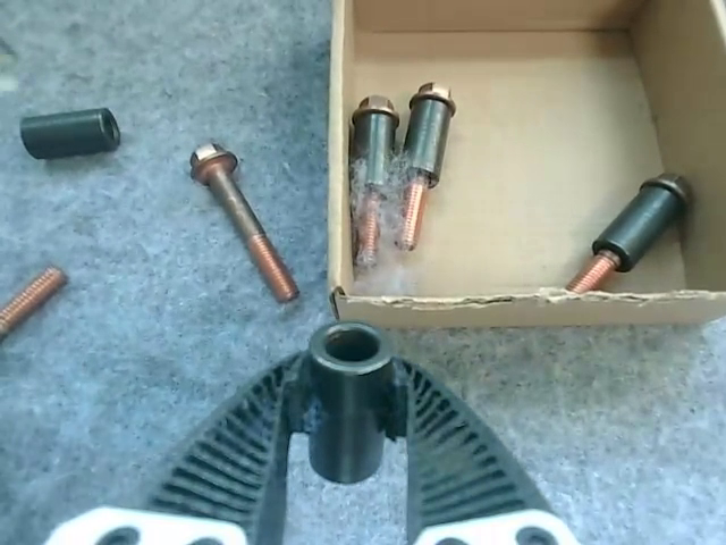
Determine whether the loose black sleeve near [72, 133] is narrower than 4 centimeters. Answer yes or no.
yes
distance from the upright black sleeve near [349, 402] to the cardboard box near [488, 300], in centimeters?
approx. 6.6 centimeters
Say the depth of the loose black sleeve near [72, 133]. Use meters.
approx. 0.218 meters
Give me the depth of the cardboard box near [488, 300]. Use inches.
approx. 6.3 inches
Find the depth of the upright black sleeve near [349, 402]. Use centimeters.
approx. 11.2 centimeters
